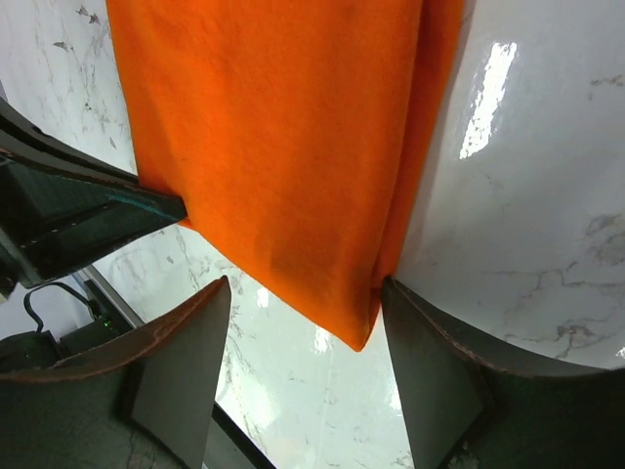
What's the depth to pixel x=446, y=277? It's 0.132 m away.
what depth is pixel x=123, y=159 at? It's roughly 0.301 m from the lens.
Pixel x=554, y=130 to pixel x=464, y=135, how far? They're about 0.023 m apart.
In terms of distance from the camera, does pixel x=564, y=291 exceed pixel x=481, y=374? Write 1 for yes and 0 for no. 1
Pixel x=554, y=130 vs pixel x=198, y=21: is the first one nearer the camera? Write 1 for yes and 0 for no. 1
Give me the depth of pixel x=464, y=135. 0.111 m or so.
